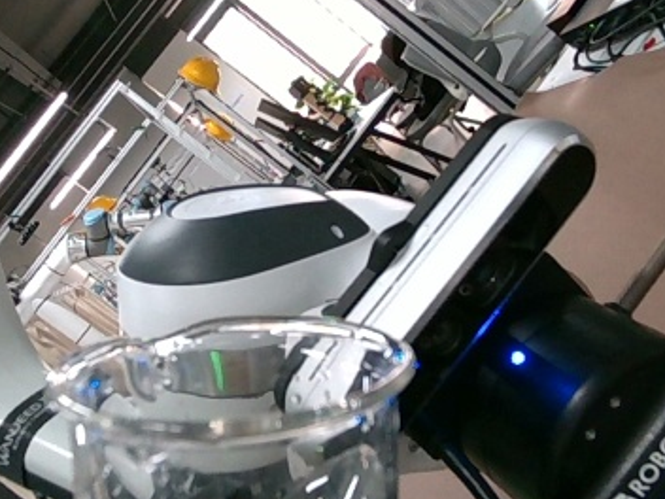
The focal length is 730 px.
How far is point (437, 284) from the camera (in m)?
0.22
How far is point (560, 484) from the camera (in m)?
0.23
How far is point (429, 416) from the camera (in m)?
0.24
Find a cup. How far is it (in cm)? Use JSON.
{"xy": [233, 481], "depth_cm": 9.3}
